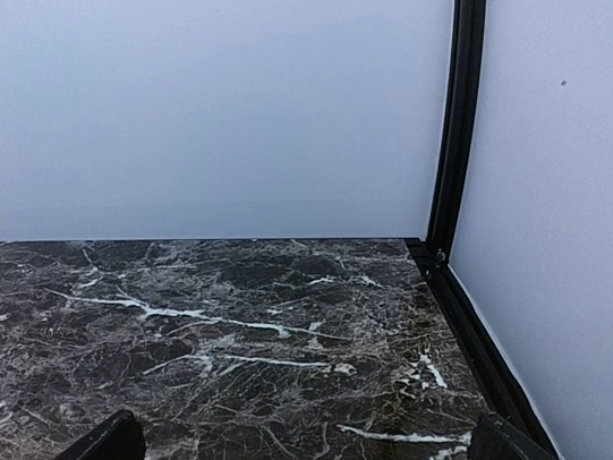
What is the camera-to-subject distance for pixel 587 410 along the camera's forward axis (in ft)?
0.728

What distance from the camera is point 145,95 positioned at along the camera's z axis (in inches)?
16.89

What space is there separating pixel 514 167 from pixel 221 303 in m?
0.324

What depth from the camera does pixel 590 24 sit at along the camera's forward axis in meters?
0.218

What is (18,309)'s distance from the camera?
12.89 inches

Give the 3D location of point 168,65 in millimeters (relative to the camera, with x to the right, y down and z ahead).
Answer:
(-164, -197, 416)

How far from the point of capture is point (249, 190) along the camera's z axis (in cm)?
49.2

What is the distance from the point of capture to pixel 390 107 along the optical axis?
1.494ft

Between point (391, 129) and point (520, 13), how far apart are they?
214 mm

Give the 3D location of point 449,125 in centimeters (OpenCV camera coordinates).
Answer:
(17.7, -13.1, 45.0)

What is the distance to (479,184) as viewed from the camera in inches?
17.16

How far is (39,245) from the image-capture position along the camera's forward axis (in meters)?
0.448

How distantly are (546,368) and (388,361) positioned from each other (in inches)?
5.86

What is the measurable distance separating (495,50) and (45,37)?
548 millimetres

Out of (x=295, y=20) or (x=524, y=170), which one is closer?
(x=524, y=170)

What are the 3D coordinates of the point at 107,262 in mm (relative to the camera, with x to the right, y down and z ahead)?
(-237, 37, 419)

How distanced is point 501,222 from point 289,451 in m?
0.314

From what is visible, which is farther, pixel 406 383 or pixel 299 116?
pixel 299 116

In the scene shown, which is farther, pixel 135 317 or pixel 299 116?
pixel 299 116

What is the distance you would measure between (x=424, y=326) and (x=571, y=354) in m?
0.136

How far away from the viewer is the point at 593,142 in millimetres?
237

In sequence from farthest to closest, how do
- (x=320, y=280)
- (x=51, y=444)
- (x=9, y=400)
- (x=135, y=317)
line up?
(x=320, y=280) > (x=135, y=317) > (x=9, y=400) > (x=51, y=444)

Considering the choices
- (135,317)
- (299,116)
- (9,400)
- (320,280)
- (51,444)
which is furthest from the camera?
(299,116)
